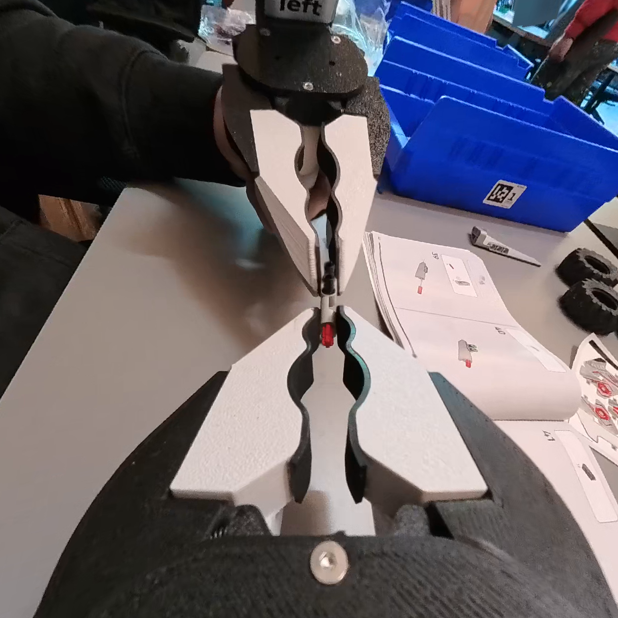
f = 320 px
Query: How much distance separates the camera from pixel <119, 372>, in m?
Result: Around 0.175 m.
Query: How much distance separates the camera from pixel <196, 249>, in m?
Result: Around 0.251 m.
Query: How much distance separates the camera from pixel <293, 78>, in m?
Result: Around 0.186 m.
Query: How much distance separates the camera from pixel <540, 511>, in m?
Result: Around 0.054 m.
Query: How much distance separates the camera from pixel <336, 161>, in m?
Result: Around 0.175 m.
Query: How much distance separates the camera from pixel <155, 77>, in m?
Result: Around 0.257 m.
